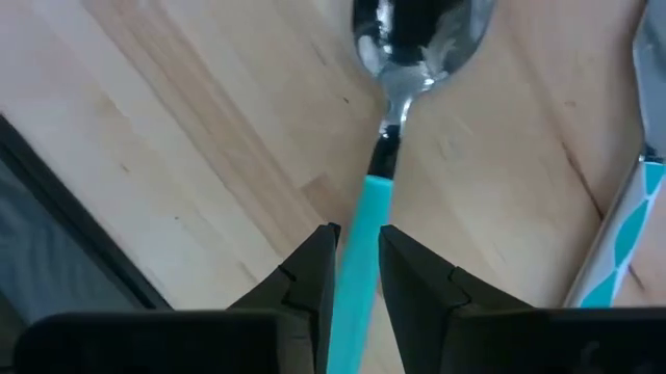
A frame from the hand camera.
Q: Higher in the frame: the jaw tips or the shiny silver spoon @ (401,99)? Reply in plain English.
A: The shiny silver spoon @ (401,99) is higher in the frame.
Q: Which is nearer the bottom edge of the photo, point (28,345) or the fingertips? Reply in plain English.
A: Point (28,345) is closer to the bottom edge than the fingertips.
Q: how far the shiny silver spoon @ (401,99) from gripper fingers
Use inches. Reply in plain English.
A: About 1.9 in straight-line.
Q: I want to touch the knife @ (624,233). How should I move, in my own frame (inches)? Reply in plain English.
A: 3.3 in to the right, 0.2 in up and 0.0 in back in the gripper frame.
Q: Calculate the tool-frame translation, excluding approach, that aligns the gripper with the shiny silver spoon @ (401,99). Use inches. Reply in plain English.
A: The alignment correction needed for the shiny silver spoon @ (401,99) in the gripper frame is 0.5 in to the right and 1.7 in up.
